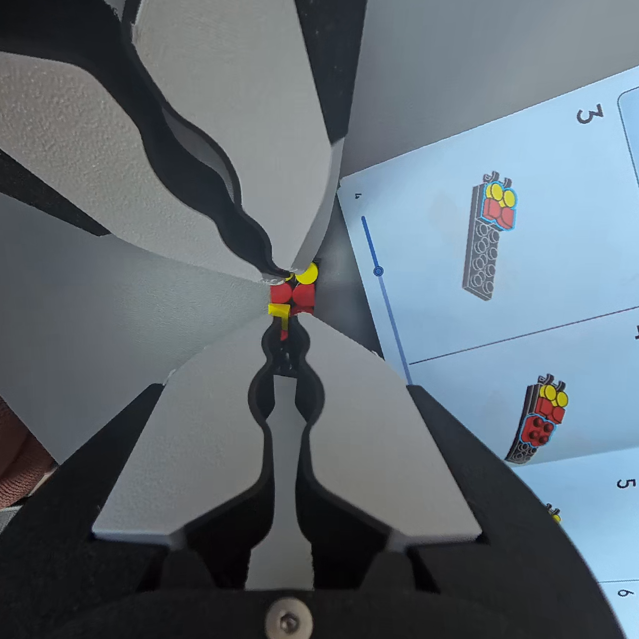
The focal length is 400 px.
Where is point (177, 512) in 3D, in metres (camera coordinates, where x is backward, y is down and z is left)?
(-0.062, 0.032, 0.024)

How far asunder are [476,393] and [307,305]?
0.210 ft

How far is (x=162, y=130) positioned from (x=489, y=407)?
124 mm

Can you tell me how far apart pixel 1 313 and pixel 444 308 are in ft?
0.600

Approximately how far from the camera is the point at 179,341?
161 millimetres

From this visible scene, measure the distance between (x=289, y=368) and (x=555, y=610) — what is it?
101 millimetres

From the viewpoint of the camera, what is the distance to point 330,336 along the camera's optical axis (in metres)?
0.113

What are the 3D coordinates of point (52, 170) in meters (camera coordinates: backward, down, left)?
(-0.079, -0.030, 0.055)

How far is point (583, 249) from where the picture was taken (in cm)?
12.7

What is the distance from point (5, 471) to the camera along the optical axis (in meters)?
0.265

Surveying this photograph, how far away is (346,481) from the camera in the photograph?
0.230 ft

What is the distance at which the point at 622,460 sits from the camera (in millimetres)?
157

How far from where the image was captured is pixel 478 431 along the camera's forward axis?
0.137m

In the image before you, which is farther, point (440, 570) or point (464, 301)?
point (464, 301)

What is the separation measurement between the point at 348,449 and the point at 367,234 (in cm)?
8.1

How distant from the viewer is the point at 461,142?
13.1 centimetres

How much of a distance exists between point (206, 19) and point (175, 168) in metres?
0.034

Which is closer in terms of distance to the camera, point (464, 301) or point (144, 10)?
point (144, 10)

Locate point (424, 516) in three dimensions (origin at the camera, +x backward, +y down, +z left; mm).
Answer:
(-65, 33, -17)

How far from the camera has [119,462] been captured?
70mm
